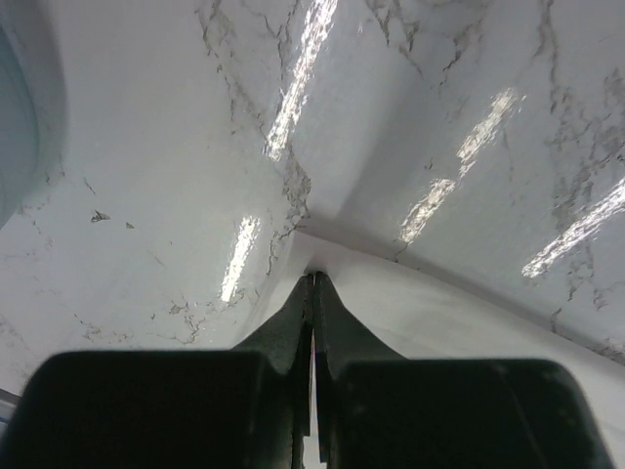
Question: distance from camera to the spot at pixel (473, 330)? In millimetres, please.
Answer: Estimated at 171 mm.

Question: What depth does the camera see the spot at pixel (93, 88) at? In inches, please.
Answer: Roughly 5.4 in.

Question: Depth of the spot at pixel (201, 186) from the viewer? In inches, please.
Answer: Somewhere near 6.1 in.

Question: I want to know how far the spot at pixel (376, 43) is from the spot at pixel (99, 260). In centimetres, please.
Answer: approx 17.9 cm

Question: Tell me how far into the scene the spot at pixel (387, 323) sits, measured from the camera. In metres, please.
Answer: The spot at pixel (387, 323) sits about 0.179 m away.

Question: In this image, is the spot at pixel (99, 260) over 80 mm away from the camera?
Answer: yes

